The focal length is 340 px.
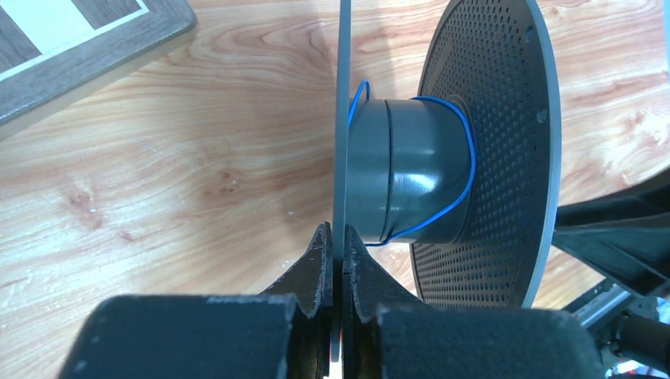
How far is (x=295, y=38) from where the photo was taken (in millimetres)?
275

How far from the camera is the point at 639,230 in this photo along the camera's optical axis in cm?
24.5

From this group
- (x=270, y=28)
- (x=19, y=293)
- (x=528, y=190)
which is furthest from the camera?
(x=270, y=28)

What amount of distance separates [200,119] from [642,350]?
60.2 centimetres

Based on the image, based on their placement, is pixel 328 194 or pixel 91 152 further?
pixel 328 194

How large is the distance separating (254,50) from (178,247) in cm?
15.8

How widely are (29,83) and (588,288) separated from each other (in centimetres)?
61.5

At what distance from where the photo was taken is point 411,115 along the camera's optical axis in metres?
0.174

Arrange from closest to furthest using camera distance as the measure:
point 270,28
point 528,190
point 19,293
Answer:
point 528,190 < point 19,293 < point 270,28

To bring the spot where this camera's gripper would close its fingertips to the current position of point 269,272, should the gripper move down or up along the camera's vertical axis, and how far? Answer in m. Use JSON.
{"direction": "down", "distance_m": 0.046}

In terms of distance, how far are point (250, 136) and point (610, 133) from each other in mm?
495

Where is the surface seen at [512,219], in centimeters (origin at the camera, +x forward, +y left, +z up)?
(12.8, -6.5, -1.0)

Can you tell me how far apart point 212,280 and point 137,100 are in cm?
13.8

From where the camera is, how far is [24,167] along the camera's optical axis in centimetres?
20.6

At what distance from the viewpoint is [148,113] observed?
0.233 metres

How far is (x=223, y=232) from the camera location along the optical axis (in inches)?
10.14

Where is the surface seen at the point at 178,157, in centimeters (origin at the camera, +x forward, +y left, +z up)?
(24.2, 11.6, 2.5)

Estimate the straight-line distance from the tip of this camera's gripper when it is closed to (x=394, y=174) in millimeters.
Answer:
40

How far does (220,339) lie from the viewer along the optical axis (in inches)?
1.22

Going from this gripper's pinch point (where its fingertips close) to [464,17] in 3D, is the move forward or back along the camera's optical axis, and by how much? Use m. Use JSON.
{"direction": "forward", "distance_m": 0.022}

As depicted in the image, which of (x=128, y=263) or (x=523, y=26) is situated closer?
(x=523, y=26)

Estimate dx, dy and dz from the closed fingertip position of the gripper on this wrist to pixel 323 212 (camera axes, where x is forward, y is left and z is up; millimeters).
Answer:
(143, 14, 0)

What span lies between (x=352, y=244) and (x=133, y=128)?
7.57 inches

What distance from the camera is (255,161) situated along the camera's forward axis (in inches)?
10.46

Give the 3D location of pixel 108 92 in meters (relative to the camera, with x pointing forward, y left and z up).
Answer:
(0.223, 0.153, 0.066)

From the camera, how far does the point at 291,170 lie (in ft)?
0.913
